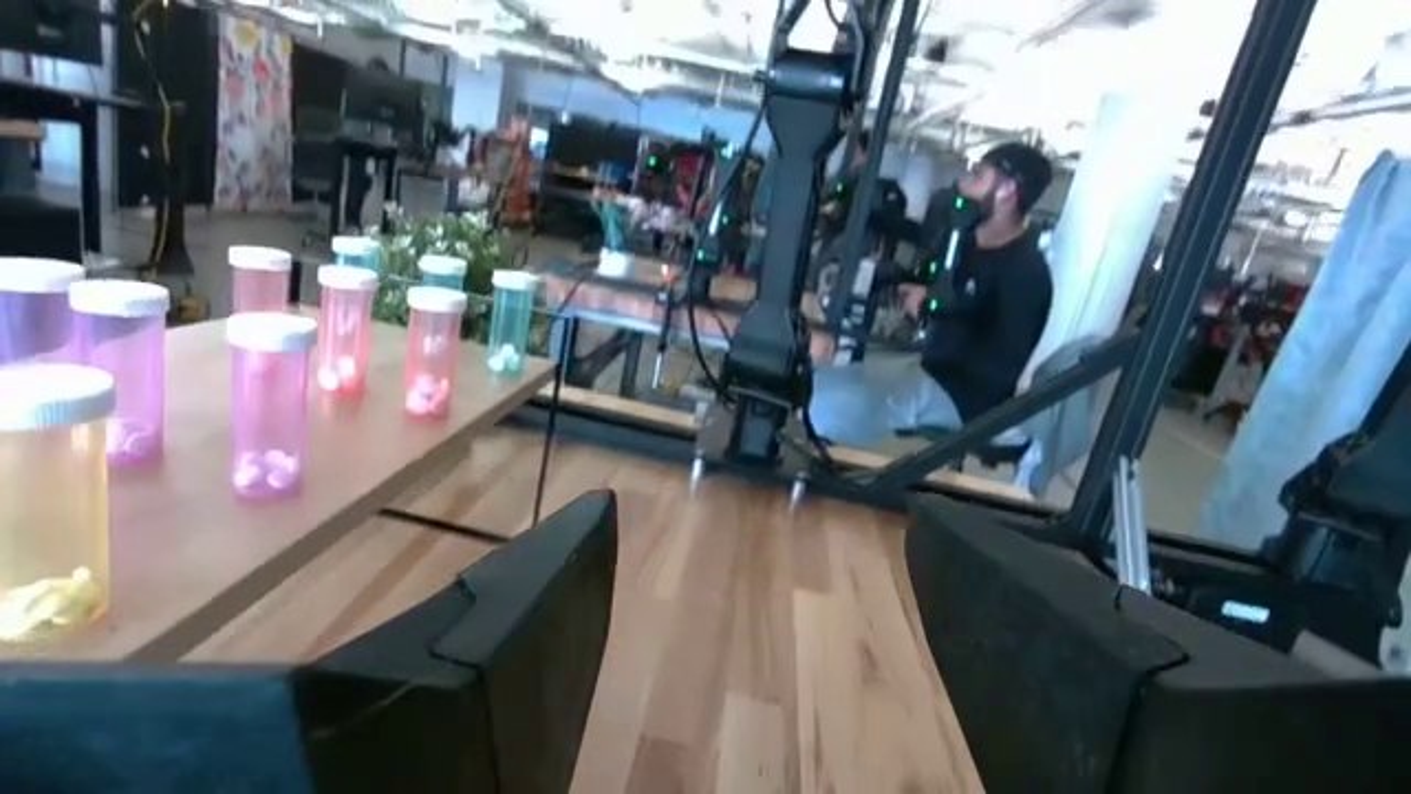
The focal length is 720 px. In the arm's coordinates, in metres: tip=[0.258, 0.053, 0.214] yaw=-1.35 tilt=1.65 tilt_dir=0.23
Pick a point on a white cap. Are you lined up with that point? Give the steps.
White cap: at (56, 395)
Where the gripper would land if lowered straight down: below the image
Error right in the image: about -0.153 m
Error up in the image: about 0.050 m
Image right, in the arm's axes = (cos(yaw), sin(yaw)) = (cos(-1.35), sin(-1.35)) = (0.219, -0.976)
Image up, in the arm's axes = (-sin(yaw), cos(yaw)) = (0.976, 0.219)
Move = error right * image right + error up * image up = -0.153 * (0.219, -0.976) + 0.050 * (0.976, 0.219) = (0.015, 0.160) m
Target = tip + move = (0.258, 0.053) + (0.015, 0.160) = (0.273, 0.213) m
Length of the move = sqrt(0.015^2 + 0.160^2) = 0.161 m
Lined up (within 0.02 m)? 0.161 >= 0.02, so no
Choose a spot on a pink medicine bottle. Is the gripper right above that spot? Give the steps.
Pink medicine bottle: at (433, 301)
Where the gripper would land if lowered straight down: below the image
Error right in the image: about -0.139 m
Error up in the image: about 0.235 m
Image right, in the arm's axes = (cos(yaw), sin(yaw)) = (cos(-1.35), sin(-1.35)) = (0.219, -0.976)
Image up, in the arm's axes = (-sin(yaw), cos(yaw)) = (0.976, 0.219)
Move = error right * image right + error up * image up = -0.139 * (0.219, -0.976) + 0.235 * (0.976, 0.219) = (0.199, 0.187) m
Target = tip + move = (0.258, 0.053) + (0.199, 0.187) = (0.457, 0.240) m
Length of the move = sqrt(0.199^2 + 0.187^2) = 0.273 m
Lined up (within 0.02 m)? 0.273 >= 0.02, so no
